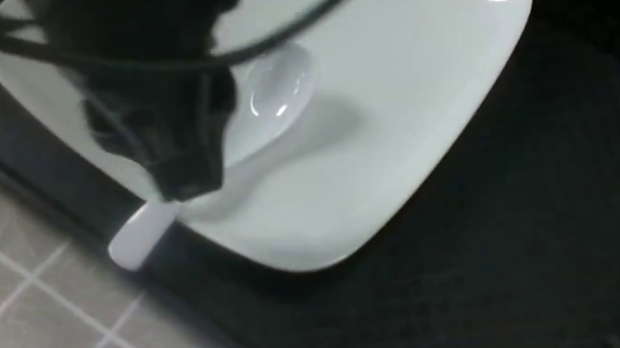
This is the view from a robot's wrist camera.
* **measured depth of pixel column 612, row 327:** 41.2 cm
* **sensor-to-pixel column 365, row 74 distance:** 46.6 cm
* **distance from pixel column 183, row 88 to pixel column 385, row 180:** 14.9 cm
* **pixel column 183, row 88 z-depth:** 30.9 cm
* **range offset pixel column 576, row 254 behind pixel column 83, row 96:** 12.3 cm
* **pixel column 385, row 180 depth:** 42.7 cm
